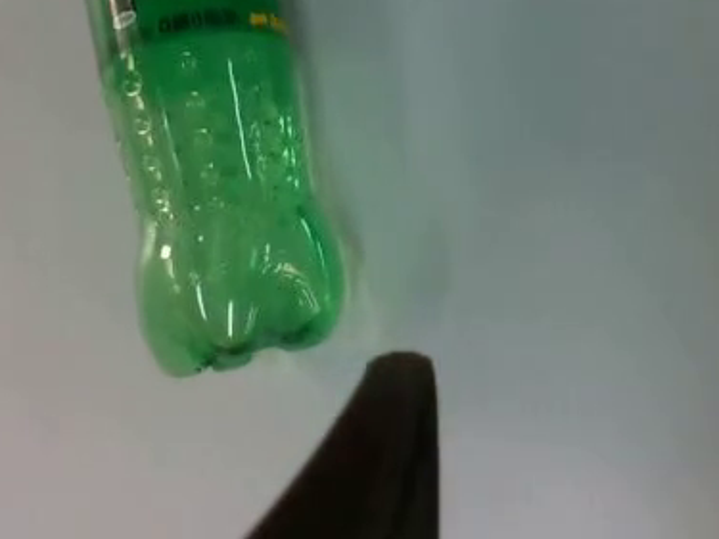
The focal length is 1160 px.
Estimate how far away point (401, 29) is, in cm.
41.1
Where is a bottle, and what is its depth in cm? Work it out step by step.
Location: (240, 279)
Edges: (92, 32), (277, 0)
Apparent size = sqrt((277 - 92)^2 + (32 - 0)^2) = 188 px
Physical size ≈ 5.8 cm
Depth = focal length * physical size / apparent size = 1160 * 5.8 / 188 = 35.8 cm
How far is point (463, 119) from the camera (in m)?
0.40
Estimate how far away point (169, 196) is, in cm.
35.7
